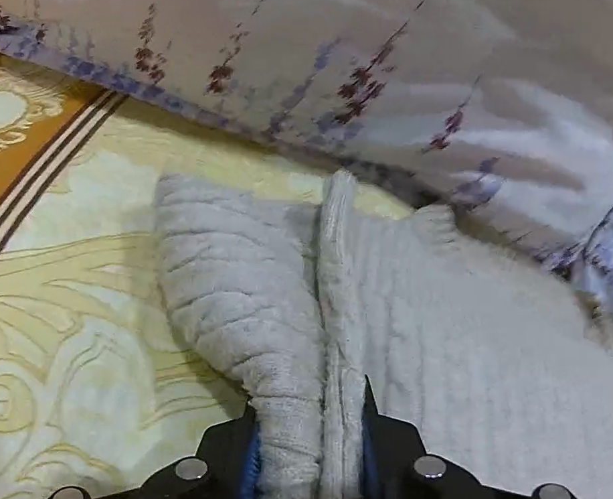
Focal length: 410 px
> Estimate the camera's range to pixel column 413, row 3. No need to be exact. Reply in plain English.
Approximately 153 millimetres.
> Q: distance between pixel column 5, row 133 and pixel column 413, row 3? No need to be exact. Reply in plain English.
About 196 millimetres apart.
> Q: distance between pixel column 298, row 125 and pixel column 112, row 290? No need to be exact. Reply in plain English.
My estimate is 128 millimetres.
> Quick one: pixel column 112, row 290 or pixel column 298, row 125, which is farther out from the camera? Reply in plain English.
The more distant is pixel column 298, row 125.
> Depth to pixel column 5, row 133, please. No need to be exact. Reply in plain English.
The camera is 154 millimetres from pixel column 5, row 133.
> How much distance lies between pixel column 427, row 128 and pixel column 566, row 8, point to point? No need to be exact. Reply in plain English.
They're about 105 millimetres apart.
